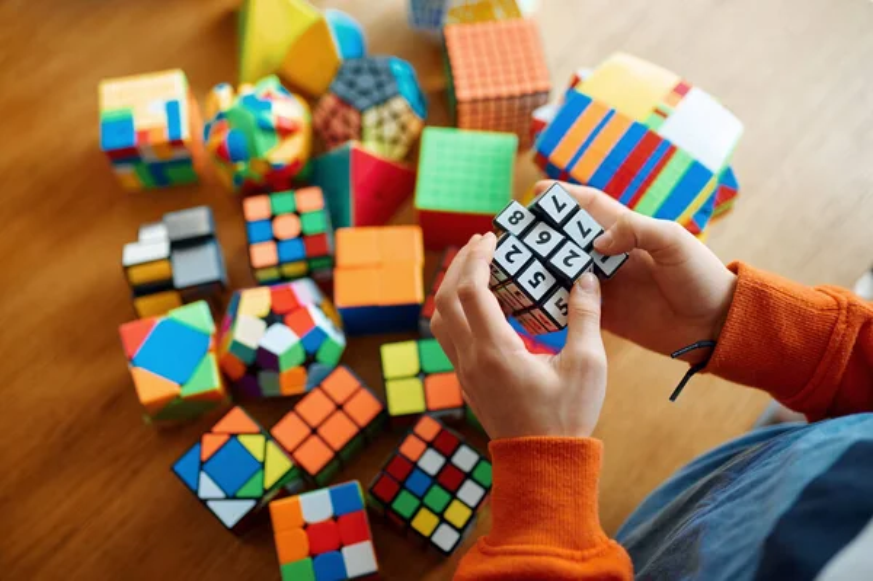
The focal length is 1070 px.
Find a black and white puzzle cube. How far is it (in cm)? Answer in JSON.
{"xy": [544, 258], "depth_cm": 49.6}
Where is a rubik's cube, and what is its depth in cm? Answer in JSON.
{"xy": [645, 141], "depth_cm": 62.4}
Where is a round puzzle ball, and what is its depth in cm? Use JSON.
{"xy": [258, 134], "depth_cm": 68.9}
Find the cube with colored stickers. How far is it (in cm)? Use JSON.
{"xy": [432, 485], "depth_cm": 61.3}
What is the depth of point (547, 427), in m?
0.446
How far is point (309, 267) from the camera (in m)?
0.692
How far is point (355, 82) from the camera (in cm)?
71.7
